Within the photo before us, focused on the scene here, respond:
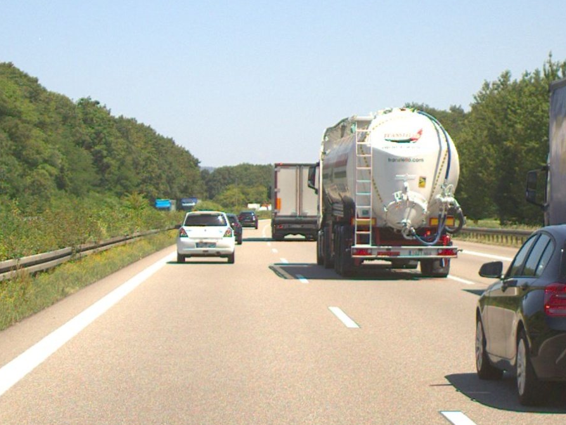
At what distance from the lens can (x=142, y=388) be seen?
61.0 ft

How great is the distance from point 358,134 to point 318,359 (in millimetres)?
34232

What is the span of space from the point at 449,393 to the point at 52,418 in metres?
3.92

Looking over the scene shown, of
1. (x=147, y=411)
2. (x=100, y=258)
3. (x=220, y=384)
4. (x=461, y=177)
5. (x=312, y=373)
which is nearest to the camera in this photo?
(x=147, y=411)

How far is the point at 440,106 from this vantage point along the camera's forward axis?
48.1 m

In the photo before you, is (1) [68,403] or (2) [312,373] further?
(2) [312,373]

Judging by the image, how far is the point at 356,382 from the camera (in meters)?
19.3

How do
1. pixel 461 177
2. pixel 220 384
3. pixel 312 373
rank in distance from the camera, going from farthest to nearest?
1. pixel 461 177
2. pixel 312 373
3. pixel 220 384

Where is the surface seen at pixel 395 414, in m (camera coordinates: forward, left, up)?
(16.26, -0.84, -1.50)

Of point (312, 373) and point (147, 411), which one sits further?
point (312, 373)

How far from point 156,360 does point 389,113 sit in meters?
26.0

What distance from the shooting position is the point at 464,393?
18.2 meters

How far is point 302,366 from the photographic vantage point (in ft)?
69.5

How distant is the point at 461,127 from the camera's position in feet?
154

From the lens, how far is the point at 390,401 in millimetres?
17442

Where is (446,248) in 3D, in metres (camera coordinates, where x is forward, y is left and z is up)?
(46.73, -3.51, -0.76)

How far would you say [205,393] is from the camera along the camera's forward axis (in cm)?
1795

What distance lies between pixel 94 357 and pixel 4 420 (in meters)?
6.61

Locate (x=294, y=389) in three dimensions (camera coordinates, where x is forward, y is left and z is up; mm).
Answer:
(18545, -99, -1505)

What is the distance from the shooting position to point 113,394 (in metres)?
17.9

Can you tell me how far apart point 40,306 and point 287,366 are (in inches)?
418

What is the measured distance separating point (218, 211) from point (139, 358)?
39.1 metres

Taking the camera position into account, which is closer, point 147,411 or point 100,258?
point 147,411
